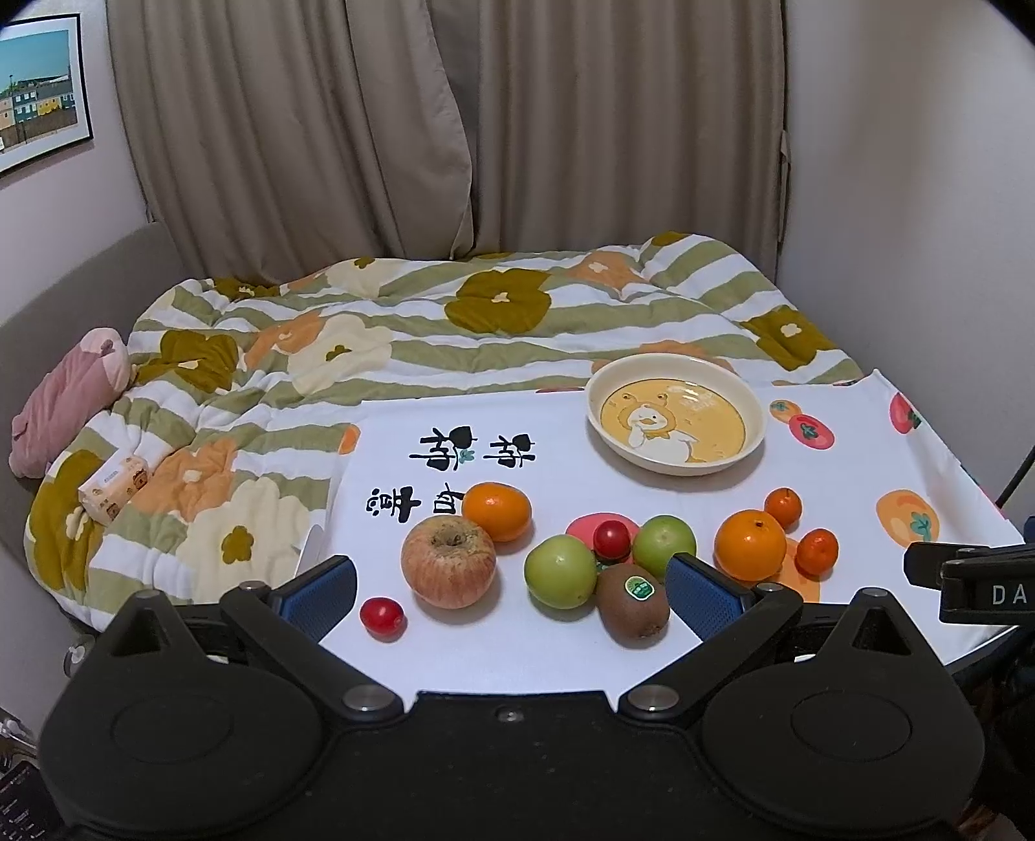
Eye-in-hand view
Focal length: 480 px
Comparing the green apple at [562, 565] with the small red tomato at [382, 617], the longer one in reality is the green apple.
The photo shows the small red tomato at [382, 617], relative to the green apple, on the left.
